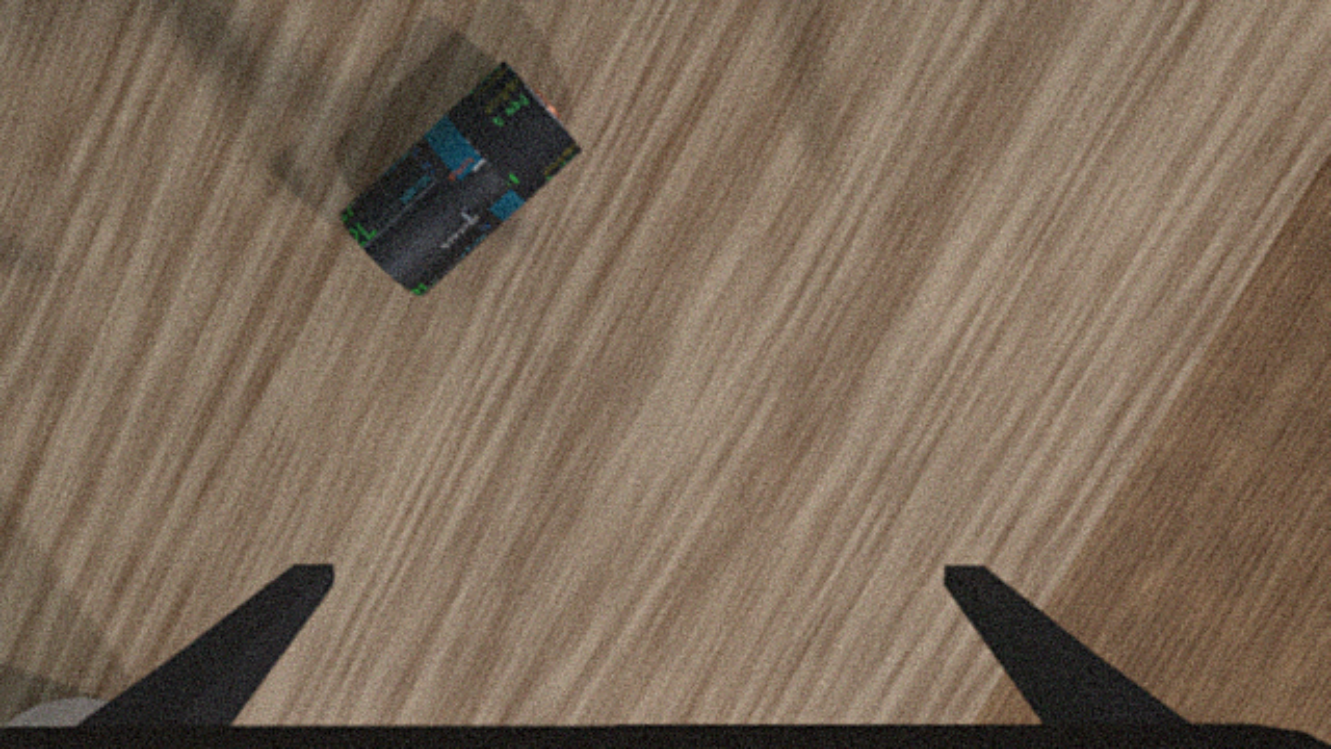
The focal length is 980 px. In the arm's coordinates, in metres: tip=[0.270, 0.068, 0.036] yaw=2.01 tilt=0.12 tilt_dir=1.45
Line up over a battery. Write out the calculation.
Battery: pixel (460, 179)
Where the gripper would land: (609, 438)
Offset right in the picture ≈ -0.034 m
Offset up in the picture ≈ 0.067 m
Picture right, in the arm's axes = (cos(yaw), sin(yaw)) = (cos(2.01), sin(2.01)) = (-0.425, 0.905)
Picture up, in the arm's axes = (-sin(yaw), cos(yaw)) = (-0.905, -0.425)
Move = offset right × picture right + offset up × picture up = -0.034 × (-0.425, 0.905) + 0.067 × (-0.905, -0.425) = (-0.046, -0.059) m
Target = tip + move = (0.270, 0.068) + (-0.046, -0.059) = (0.224, 0.009) m
Distance to move = √((-0.046)² + (-0.059)²) = 0.075 m
Lined up to begin with (within 0.02 m)? 0.075 ≥ 0.02, so no
